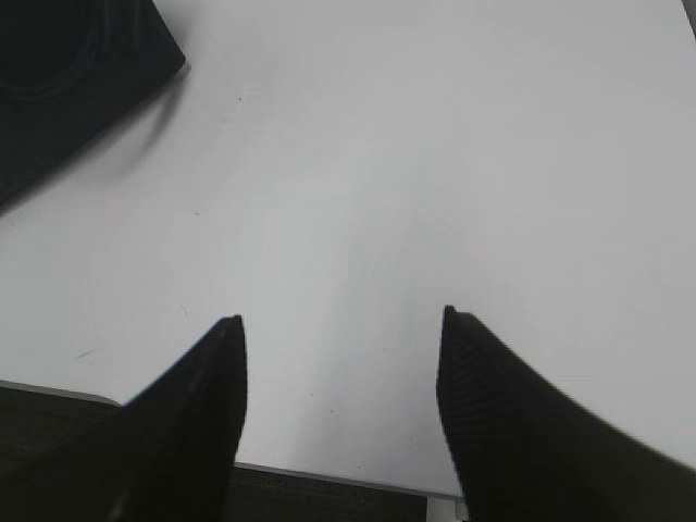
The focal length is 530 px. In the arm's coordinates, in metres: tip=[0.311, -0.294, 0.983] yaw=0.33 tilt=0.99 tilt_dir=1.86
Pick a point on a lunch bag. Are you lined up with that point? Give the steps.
Lunch bag: at (76, 77)
Going straight down, the gripper lands at: (318, 486)
Error right in the picture ≈ -0.172 m
Error up in the picture ≈ 0.254 m
Picture right, in the arm's axes = (cos(yaw), sin(yaw)) = (cos(0.33), sin(0.33)) = (0.946, 0.324)
Picture up, in the arm's axes = (-sin(yaw), cos(yaw)) = (-0.324, 0.946)
Move = error right * picture right + error up * picture up = -0.172 * (0.946, 0.324) + 0.254 * (-0.324, 0.946) = (-0.245, 0.185) m
Target = tip + move = (0.311, -0.294) + (-0.245, 0.185) = (0.066, -0.109) m
Distance to move = sqrt((-0.245)^2 + 0.185^2) = 0.307 m
Lined up (within 0.02 m)? 0.307 >= 0.02, so no
